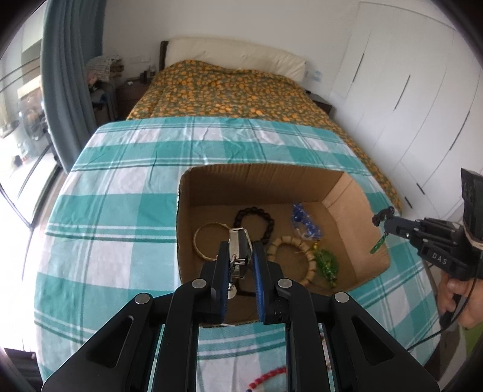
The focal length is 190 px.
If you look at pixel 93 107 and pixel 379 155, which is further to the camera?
pixel 379 155

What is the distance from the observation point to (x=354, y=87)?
1.79m

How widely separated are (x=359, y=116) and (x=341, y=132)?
88.2 cm

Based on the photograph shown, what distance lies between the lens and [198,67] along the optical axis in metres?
1.49

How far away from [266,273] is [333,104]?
296.9 centimetres

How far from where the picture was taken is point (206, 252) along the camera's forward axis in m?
0.26

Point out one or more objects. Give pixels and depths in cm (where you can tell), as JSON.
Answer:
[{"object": "silver metal clasp", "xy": [237, 241], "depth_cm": 11.8}, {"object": "green pendant", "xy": [378, 245], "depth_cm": 19.1}, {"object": "dark bead bracelet", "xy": [257, 216]}, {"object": "orange-patterned cover", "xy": [230, 87], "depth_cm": 156.9}, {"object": "open cardboard box", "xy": [257, 178], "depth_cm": 28.6}, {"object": "red bead bracelet", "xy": [267, 377]}]

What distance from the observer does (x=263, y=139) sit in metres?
0.51

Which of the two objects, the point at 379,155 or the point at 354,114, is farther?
the point at 354,114

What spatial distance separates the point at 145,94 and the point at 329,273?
71.12 inches

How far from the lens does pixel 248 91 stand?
162.2 centimetres

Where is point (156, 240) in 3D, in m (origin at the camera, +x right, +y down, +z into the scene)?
(-0.130, 0.063, 0.264)

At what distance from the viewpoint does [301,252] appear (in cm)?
28.7

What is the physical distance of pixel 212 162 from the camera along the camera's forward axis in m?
0.40

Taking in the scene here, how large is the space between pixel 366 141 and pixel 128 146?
239.1cm

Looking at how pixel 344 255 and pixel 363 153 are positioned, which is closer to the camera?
pixel 344 255

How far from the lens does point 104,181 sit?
0.31 metres

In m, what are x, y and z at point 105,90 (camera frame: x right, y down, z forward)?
(-1.426, -1.167, 1.341)
